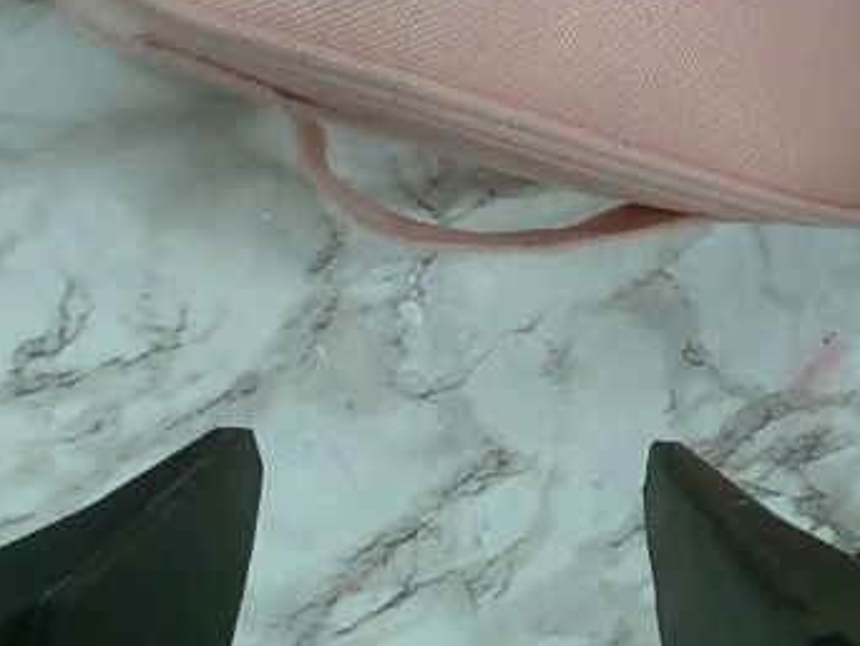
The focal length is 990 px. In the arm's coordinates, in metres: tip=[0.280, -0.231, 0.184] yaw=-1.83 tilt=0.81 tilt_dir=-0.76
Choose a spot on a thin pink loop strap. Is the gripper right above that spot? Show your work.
Thin pink loop strap: pixel (463, 240)
Spot straight below the gripper: (213, 313)
Error right in the image ≈ 0.072 m
Error up in the image ≈ 0.020 m
Image right, in the arm's axes = (cos(yaw), sin(yaw)) = (cos(-1.83), sin(-1.83)) = (-0.256, -0.967)
Image up, in the arm's axes = (-sin(yaw), cos(yaw)) = (0.967, -0.256)
Move = error right * image right + error up * image up = 0.072 * (-0.256, -0.967) + 0.020 * (0.967, -0.256) = (0.001, -0.075) m
Goal = tip + move = (0.280, -0.231) + (0.001, -0.075) = (0.281, -0.306) m
Length of the move = sqrt(0.001^2 + (-0.075)^2) = 0.075 m
Lined up (within 0.02 m)? 0.075 >= 0.02, so no
